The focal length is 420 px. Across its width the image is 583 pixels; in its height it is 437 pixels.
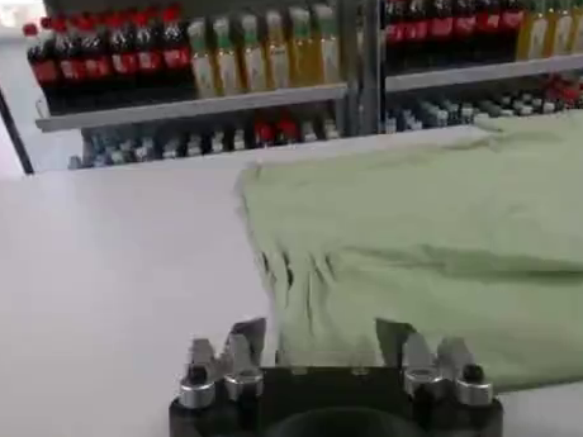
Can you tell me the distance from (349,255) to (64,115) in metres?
1.12

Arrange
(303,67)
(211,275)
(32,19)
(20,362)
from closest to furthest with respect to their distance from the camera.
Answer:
(20,362) < (211,275) < (303,67) < (32,19)

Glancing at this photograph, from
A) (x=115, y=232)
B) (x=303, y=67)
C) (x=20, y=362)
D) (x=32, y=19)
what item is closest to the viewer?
(x=20, y=362)

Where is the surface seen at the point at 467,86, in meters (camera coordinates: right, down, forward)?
(0.622, -0.466, 1.478)

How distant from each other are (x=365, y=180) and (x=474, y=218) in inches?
4.92

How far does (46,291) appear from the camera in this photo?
32.1 cm

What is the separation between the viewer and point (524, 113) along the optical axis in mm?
1311

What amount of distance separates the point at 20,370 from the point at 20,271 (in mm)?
127

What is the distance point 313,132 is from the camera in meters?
1.34

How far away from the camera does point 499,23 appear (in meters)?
1.21

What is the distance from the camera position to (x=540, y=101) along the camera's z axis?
4.460ft

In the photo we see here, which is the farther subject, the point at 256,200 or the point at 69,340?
the point at 256,200

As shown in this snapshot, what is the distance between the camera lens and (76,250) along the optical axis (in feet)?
1.23

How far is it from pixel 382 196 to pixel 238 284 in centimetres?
17.7

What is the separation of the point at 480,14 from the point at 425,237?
44.59 inches

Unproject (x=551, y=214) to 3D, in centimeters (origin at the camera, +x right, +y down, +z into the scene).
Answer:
(22.2, -0.3, 35.1)

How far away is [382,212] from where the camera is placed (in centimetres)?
38.4

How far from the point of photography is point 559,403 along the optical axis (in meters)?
0.20

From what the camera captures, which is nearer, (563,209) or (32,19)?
(563,209)

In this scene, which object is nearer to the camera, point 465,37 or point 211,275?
point 211,275

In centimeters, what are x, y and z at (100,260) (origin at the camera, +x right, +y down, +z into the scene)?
(-16.2, 3.6, 35.5)

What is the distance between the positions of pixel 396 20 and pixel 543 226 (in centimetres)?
101.2

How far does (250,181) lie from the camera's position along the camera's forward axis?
466 mm
